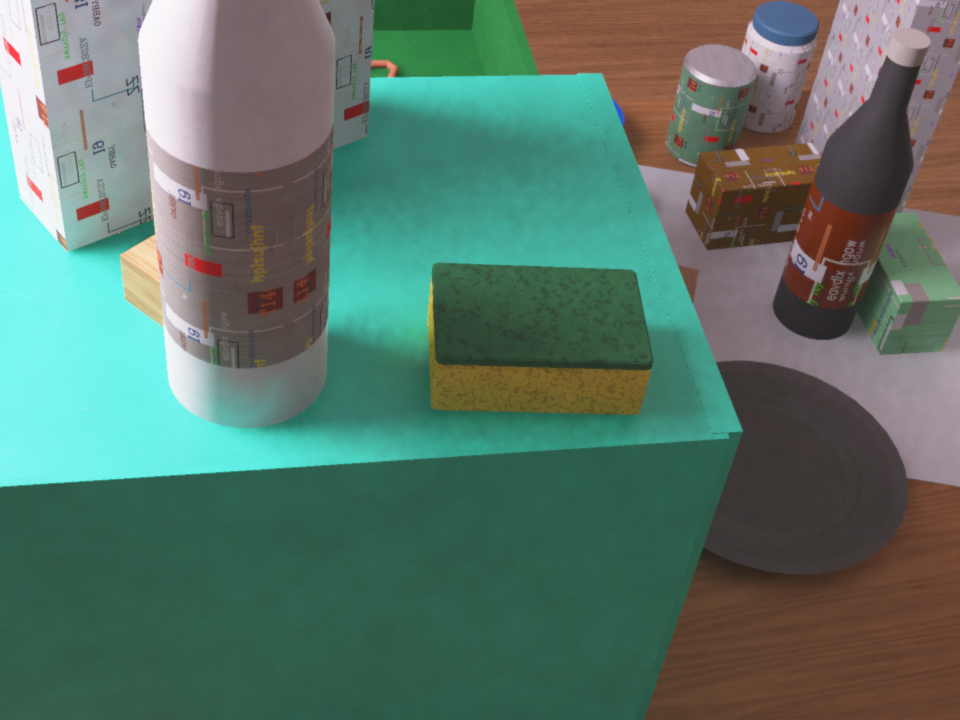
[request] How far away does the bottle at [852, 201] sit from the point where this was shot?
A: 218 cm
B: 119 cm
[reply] B: 119 cm
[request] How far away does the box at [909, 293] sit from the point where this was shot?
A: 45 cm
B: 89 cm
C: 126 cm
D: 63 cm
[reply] C: 126 cm
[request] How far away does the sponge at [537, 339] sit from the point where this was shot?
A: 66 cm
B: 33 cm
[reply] A: 66 cm
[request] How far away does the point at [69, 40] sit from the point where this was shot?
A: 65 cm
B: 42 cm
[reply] A: 65 cm
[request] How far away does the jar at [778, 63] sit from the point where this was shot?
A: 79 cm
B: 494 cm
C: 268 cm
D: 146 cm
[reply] D: 146 cm
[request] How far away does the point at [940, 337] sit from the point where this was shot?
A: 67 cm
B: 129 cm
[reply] B: 129 cm
